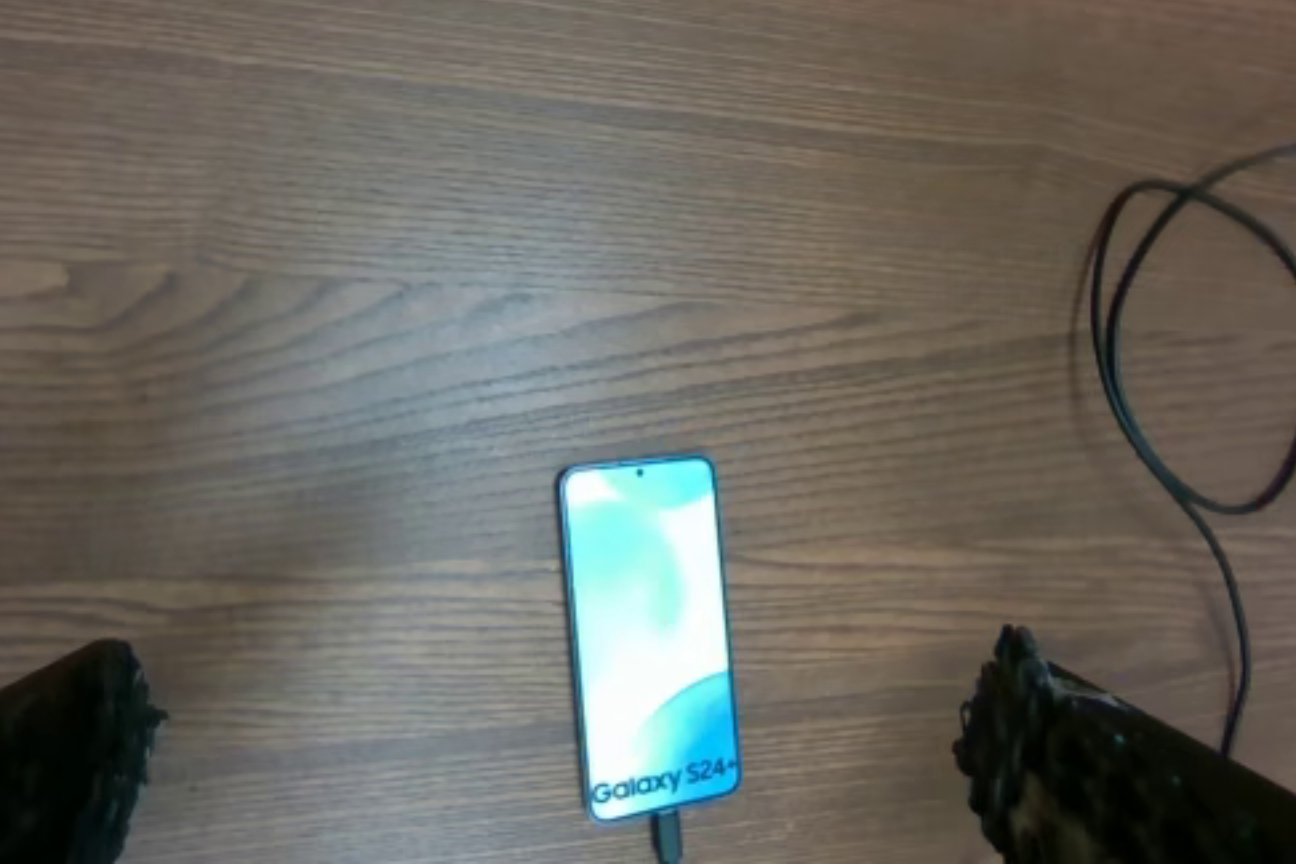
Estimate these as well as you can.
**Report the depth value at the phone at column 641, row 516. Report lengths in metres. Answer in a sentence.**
The camera is separated from the phone at column 641, row 516 by 0.396 m.

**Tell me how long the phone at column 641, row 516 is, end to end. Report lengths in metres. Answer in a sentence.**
At full length, the phone at column 641, row 516 measures close to 0.157 m.

